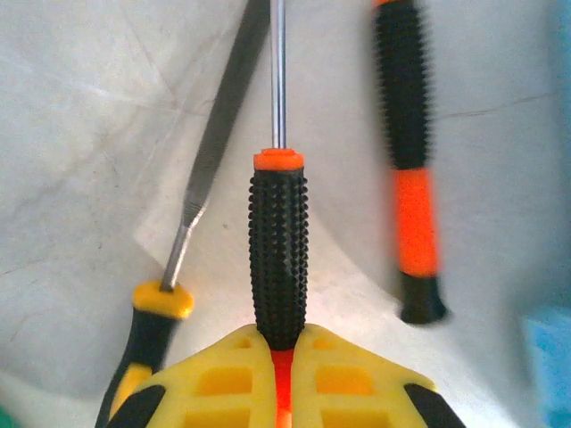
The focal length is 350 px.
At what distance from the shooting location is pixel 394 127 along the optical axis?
0.312ft

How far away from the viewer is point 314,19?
93 mm

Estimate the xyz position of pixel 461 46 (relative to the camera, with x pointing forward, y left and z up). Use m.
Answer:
(0.099, -0.052, 0.048)

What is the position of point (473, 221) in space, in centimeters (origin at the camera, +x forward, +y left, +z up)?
(11.4, -6.3, -0.2)

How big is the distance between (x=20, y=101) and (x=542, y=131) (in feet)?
0.496

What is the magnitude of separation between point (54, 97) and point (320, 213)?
0.080m

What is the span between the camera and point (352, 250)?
0.366 feet

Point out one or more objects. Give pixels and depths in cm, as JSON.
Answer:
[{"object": "yellow-handled file", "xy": [211, 168], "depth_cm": 10.0}, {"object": "orange-and-black screwdriver", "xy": [409, 179], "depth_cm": 9.8}, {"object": "orange screwdriver", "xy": [279, 241], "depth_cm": 7.6}]

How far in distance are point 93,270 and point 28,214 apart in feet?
0.077

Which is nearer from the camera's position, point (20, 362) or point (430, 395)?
point (430, 395)

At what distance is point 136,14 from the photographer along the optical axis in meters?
0.089

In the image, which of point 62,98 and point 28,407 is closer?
point 62,98

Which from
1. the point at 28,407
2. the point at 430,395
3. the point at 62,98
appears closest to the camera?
the point at 430,395

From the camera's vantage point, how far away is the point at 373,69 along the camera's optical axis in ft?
0.322

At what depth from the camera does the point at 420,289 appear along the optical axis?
0.106 meters

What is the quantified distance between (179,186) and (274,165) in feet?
0.129

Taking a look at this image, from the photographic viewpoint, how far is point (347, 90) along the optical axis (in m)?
0.099

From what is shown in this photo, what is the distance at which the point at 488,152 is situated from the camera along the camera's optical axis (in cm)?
10.8
